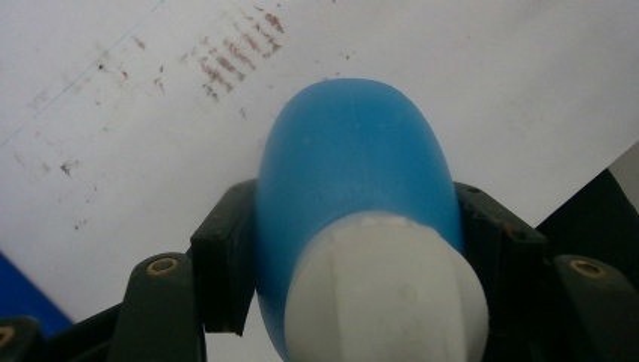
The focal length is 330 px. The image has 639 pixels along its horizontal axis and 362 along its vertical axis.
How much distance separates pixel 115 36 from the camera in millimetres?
226

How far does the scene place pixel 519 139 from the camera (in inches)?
9.44

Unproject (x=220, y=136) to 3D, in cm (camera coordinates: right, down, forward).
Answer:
(-7.0, -3.2, 23.2)

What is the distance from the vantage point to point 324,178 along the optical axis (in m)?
0.076

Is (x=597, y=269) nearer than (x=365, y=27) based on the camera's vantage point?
Yes

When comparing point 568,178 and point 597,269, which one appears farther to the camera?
point 568,178

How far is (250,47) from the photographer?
22.9 cm

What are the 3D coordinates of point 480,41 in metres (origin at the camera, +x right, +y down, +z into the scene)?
(0.115, -0.101, 0.234)

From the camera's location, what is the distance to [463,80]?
23.6 cm

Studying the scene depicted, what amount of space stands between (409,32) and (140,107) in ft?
0.648

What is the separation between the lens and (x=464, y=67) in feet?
0.771

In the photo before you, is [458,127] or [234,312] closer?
[234,312]

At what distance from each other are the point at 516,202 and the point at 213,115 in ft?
0.758

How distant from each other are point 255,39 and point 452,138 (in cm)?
15.8

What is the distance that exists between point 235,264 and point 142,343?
27mm

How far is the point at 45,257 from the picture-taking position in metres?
0.235

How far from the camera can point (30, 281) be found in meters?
0.235

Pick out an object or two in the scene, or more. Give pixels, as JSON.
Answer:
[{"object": "blue bottle", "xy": [354, 165]}]
